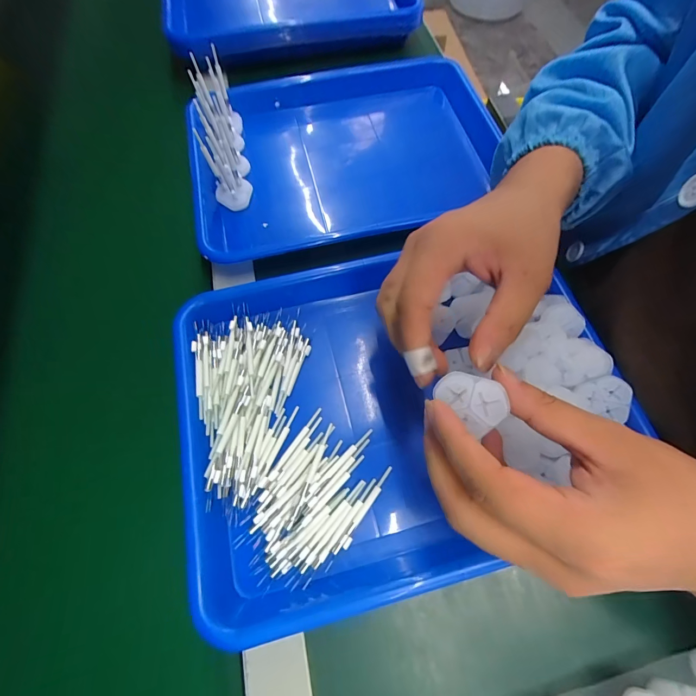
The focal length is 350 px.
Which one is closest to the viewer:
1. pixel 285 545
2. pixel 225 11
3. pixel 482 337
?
pixel 482 337

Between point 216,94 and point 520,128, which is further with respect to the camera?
point 216,94

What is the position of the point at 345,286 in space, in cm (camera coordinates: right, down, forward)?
(-0.2, -5.6, 31.6)

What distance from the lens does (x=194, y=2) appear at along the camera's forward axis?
1.669 feet

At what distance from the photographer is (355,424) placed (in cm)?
27.5

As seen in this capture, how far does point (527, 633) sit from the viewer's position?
242mm

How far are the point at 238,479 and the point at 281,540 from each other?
0.051 meters

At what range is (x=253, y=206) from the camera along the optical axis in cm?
36.3

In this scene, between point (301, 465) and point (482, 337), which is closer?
point (482, 337)

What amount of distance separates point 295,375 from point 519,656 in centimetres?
24.9

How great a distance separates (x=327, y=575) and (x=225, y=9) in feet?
2.537

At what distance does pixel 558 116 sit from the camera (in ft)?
0.780

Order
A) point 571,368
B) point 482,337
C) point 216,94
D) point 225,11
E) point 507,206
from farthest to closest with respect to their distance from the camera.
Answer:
point 225,11 → point 216,94 → point 571,368 → point 507,206 → point 482,337

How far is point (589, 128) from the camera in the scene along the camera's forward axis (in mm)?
231

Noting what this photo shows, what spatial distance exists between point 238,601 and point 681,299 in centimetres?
35.9

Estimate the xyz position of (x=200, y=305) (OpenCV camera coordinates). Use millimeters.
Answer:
(-125, -36, 293)

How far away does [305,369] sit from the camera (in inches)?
11.52

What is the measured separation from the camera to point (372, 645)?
0.251 metres

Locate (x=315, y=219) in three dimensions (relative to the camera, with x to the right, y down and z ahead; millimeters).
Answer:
(-35, -136, 366)

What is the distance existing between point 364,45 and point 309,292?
1.312ft

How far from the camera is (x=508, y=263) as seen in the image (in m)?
0.197

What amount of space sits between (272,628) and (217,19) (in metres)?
0.763
